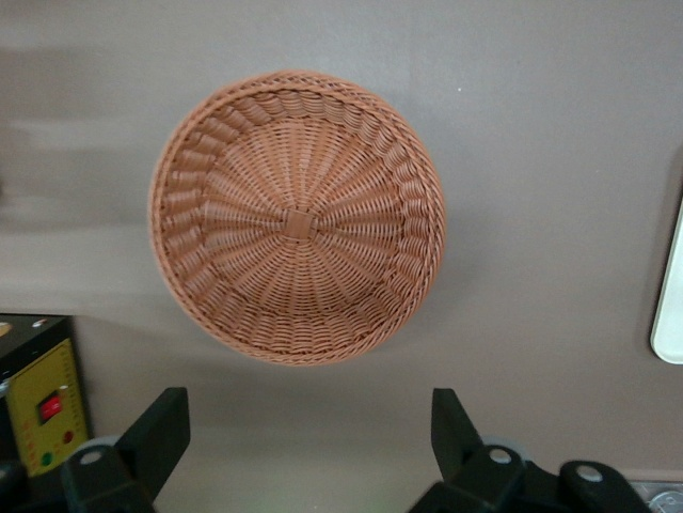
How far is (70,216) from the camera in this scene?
465mm

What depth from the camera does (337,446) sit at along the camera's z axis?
21.35 inches

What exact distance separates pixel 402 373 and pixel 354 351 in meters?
0.100

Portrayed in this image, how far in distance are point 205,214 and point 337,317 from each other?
0.186m

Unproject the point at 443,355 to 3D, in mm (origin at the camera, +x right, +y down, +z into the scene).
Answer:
(120, 113, 501)

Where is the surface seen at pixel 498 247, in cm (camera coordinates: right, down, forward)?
(17.3, -1.6, 46.2)

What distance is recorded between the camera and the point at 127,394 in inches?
20.86

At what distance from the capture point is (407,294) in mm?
430

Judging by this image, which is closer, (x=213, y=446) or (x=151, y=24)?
(x=151, y=24)

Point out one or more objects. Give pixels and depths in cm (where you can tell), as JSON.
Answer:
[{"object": "tray", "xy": [670, 298]}, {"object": "reddish-brown wicker basket", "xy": [298, 218], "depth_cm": 44.7}]

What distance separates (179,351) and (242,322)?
0.111 metres

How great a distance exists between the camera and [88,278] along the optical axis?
48.6 cm

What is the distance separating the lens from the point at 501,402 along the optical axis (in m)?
0.517

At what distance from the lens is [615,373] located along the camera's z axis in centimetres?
50.2

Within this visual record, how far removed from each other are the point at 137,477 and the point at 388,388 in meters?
0.430

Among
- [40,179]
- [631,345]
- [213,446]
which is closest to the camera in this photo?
[40,179]

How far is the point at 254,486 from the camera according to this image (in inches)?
22.23

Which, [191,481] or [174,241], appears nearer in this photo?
[174,241]
